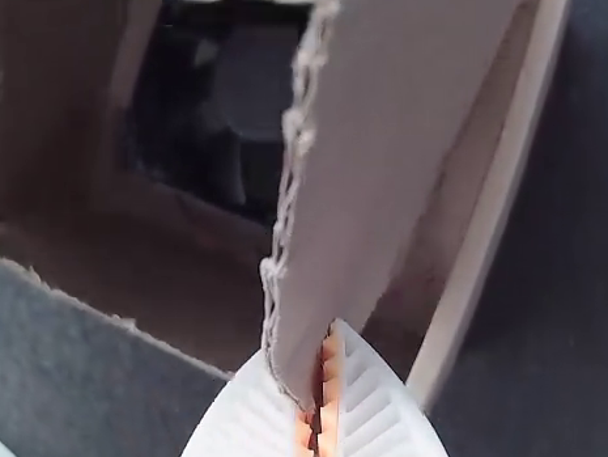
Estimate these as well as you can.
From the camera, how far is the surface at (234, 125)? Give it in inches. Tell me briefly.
From the viewpoint of this photo, the surface at (234, 125) is 9.2in away.
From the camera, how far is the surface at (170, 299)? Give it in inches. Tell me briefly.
From the viewpoint of this photo, the surface at (170, 299) is 8.4in away.
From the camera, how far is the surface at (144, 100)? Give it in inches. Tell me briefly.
From the viewpoint of this photo, the surface at (144, 100) is 9.7in away.
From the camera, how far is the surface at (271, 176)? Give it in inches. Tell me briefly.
From the viewpoint of this photo, the surface at (271, 176) is 9.3in away.
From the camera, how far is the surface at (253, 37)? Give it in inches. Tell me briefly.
From the viewpoint of this photo, the surface at (253, 37) is 9.1in away.
